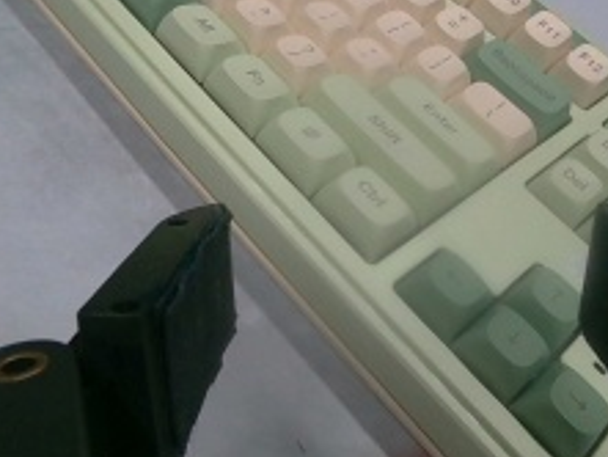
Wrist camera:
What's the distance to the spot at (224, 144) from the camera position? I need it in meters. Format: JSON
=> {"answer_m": 0.159}
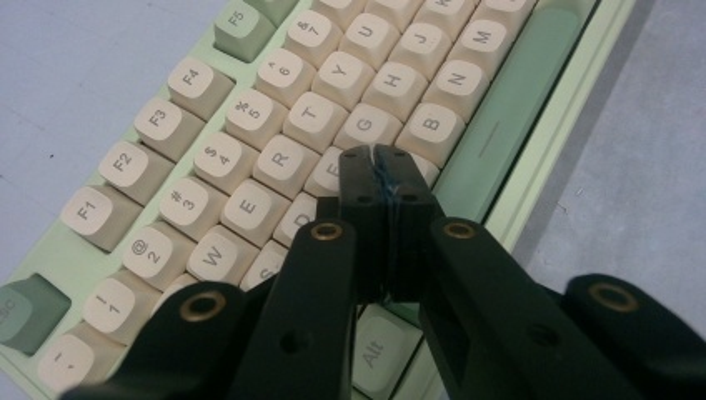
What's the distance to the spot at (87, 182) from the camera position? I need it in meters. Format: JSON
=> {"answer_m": 0.127}
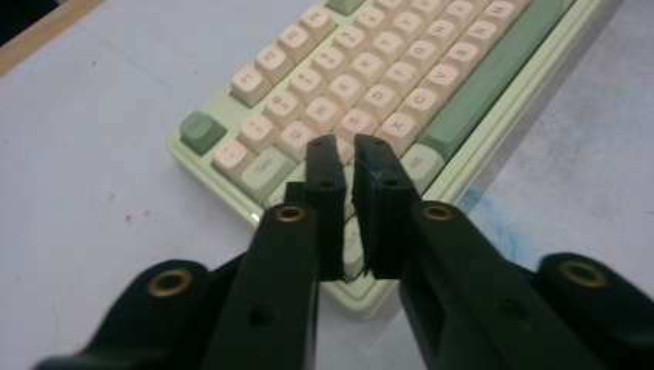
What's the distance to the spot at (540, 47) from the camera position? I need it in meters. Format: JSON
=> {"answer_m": 0.178}
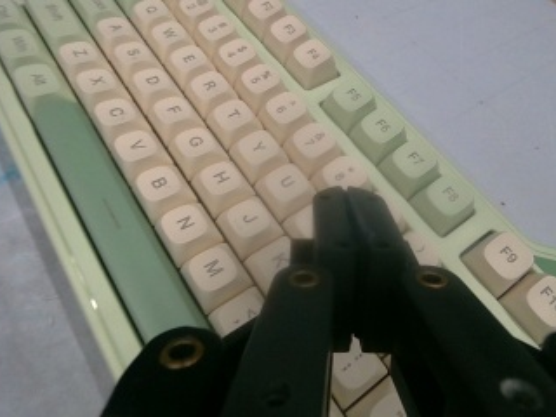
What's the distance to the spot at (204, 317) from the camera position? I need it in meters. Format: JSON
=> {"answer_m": 0.120}
